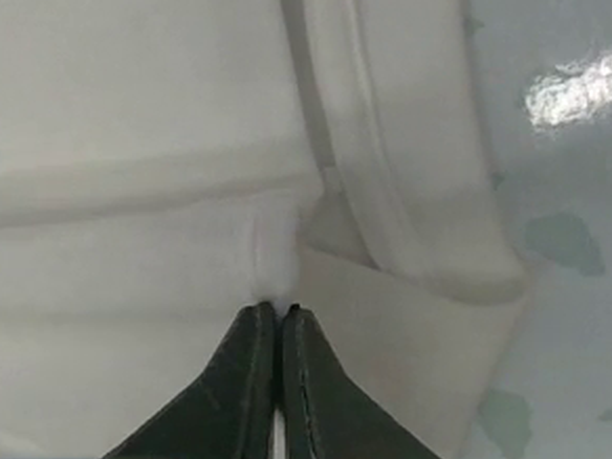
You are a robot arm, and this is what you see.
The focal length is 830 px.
From the camera, how far is the spot at pixel <304, 151>? A rough figure will do. Reply in plain English.
=> It's 170 mm away.
From the camera, how far is the spot at pixel <545, 78>? A rough figure will do. Reply in plain English.
=> It's 162 mm away.
From the camera, how far is the spot at pixel <589, 206>? A rough figure will do. Reply in plain English.
=> It's 171 mm away.
From the camera, how far is the spot at pixel <137, 279>? A rough figure will do. Reply in plain English.
=> It's 184 mm away.
From the camera, how far is the spot at pixel <552, 212>? A rough figure will do. Reply in plain English.
=> It's 172 mm away.
From the camera, how far is the spot at pixel <545, 386>? A rough figure will do. Reply in plain English.
=> It's 188 mm away.
